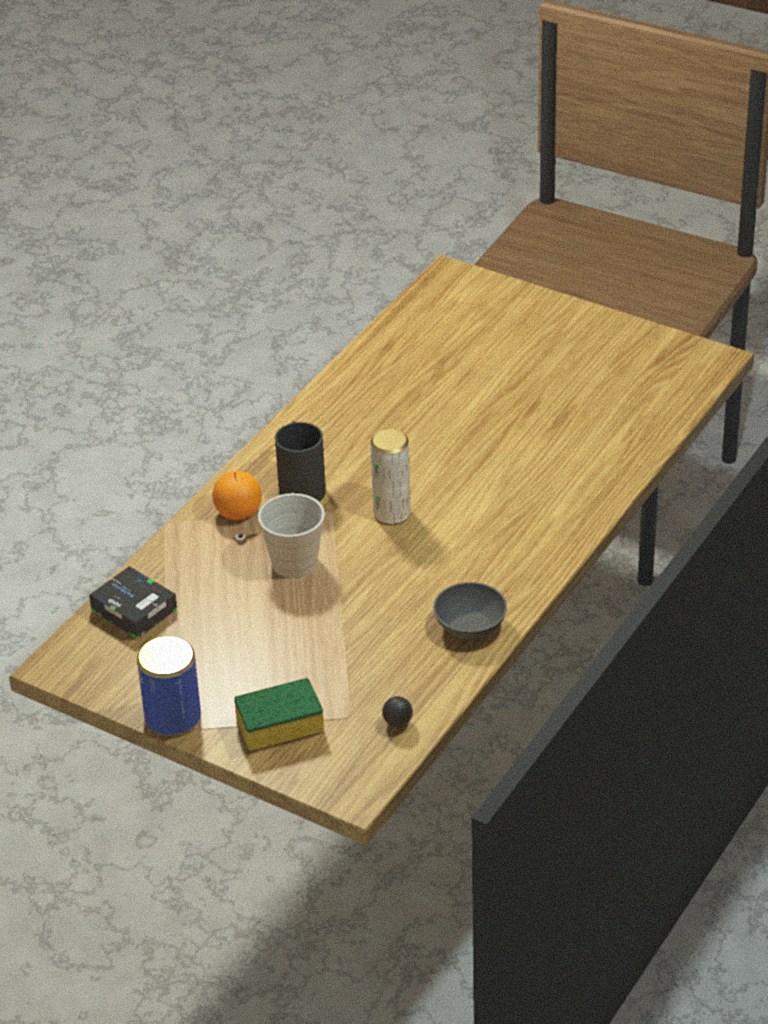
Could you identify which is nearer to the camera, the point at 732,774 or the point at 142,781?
the point at 732,774

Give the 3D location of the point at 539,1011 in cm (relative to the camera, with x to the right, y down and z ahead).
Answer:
(20.7, 66.4, 328.1)

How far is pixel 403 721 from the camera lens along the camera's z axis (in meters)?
3.14

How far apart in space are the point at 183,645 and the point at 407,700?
0.963ft

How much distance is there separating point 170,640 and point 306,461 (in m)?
0.42

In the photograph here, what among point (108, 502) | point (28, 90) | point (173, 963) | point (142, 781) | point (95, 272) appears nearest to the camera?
point (173, 963)

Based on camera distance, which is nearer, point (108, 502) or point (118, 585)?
point (118, 585)

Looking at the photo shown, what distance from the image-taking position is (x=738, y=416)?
14.778 feet

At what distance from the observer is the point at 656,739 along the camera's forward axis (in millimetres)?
3345

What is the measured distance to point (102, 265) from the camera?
512.9 cm

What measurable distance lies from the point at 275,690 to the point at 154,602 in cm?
25.0

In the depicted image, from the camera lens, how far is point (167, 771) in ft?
13.15

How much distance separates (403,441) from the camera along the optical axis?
11.136 feet

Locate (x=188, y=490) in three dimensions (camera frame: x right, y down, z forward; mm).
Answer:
(-361, -40, 4558)

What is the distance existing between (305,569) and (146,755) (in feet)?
2.58

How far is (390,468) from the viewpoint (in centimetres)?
339.8

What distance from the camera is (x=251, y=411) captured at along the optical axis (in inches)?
186.42
